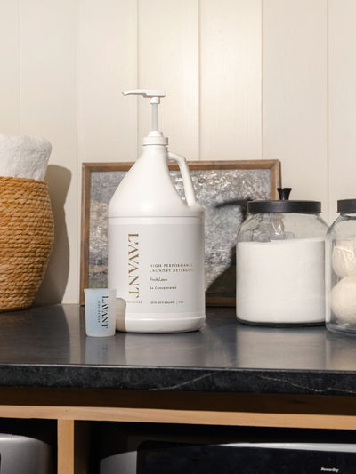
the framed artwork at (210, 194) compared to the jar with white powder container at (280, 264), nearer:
the jar with white powder container
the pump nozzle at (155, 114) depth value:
1.5m
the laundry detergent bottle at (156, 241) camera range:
1.5m
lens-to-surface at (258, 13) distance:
1.8m
